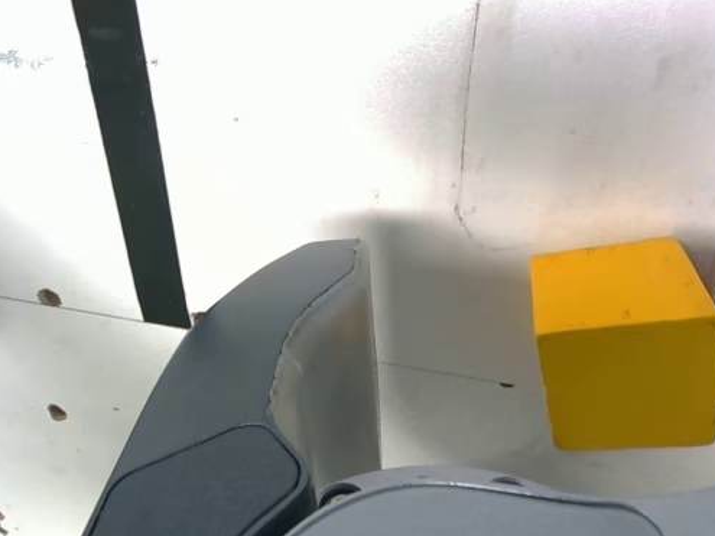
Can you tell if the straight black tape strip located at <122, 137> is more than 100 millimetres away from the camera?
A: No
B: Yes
B: Yes

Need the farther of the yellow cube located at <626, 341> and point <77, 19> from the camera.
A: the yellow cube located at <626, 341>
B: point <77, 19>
B: point <77, 19>

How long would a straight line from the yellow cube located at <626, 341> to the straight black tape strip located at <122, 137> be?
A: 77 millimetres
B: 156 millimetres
B: 156 millimetres

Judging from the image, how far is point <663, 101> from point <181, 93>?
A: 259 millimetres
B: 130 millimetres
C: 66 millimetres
B: 130 millimetres

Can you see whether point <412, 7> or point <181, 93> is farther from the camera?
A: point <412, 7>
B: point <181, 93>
B: point <181, 93>

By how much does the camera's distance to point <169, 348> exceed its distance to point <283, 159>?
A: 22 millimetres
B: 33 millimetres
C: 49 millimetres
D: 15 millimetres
C: 49 millimetres

